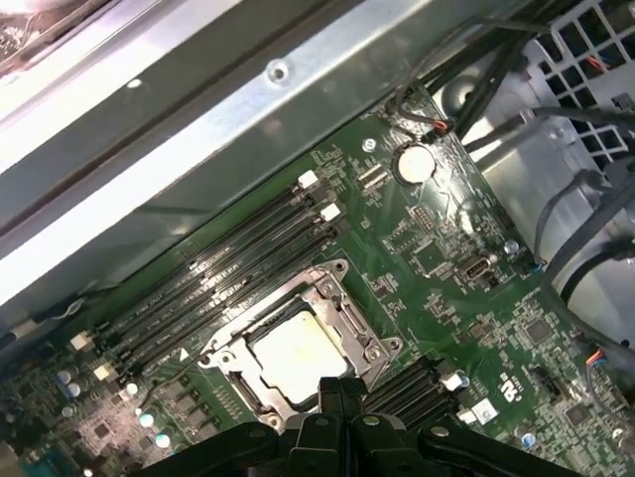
In this image, the depth of the surface at (61,224) is roughly 7.2 cm.
Measured from the camera, the surface at (528,23) is 20.6 cm away.
The surface at (437,167) sits 22.4 cm from the camera.
The surface at (78,44) lies at roughly 23.5 cm from the camera.
The surface at (61,224) and the surface at (490,354) sit about 23.3 cm from each other.
For the surface at (378,446) versus the surface at (373,299), closer to the camera is the surface at (378,446).
Judging by eye, the surface at (490,354) is 23.4 cm from the camera.
